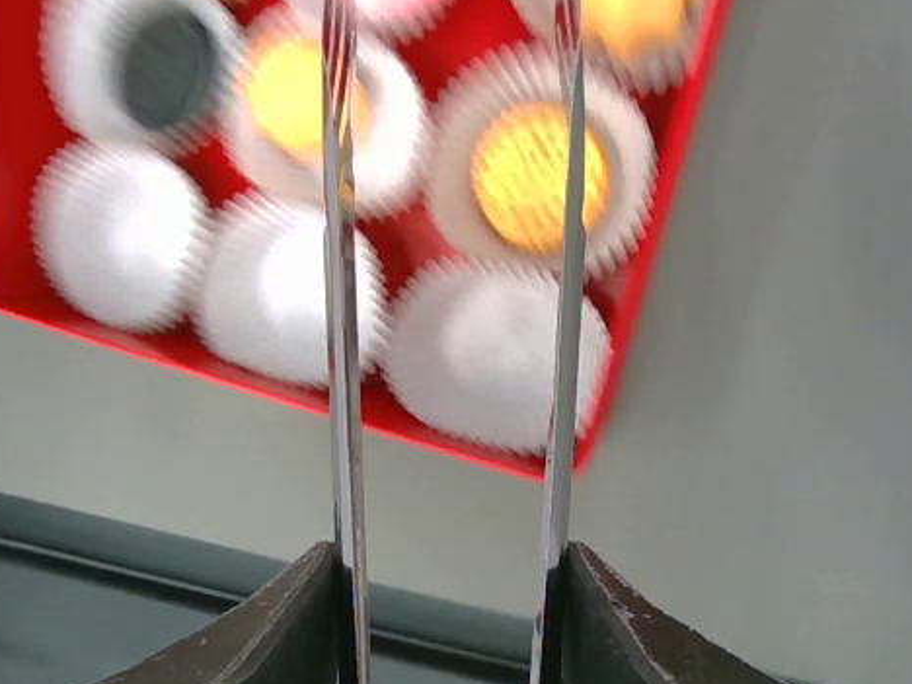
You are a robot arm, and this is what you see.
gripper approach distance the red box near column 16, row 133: 19.9 cm
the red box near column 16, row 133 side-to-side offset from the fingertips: 16.9 cm to the left
